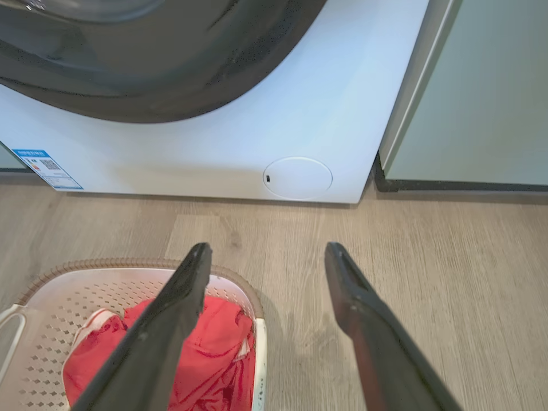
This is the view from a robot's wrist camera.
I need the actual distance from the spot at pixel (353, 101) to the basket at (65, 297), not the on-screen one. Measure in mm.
Roughly 430 mm.
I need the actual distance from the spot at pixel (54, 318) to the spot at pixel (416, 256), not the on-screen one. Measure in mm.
Roughly 547 mm.
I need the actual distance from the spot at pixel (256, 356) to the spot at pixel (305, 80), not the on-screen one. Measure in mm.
Roughly 291 mm.
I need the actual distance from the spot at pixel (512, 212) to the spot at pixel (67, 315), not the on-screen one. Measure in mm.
Roughly 757 mm.
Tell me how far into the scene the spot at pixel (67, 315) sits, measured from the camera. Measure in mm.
The spot at pixel (67, 315) sits about 356 mm away.
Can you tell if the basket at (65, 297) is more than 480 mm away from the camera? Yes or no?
no
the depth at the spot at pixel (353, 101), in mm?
Somewhere near 333 mm.
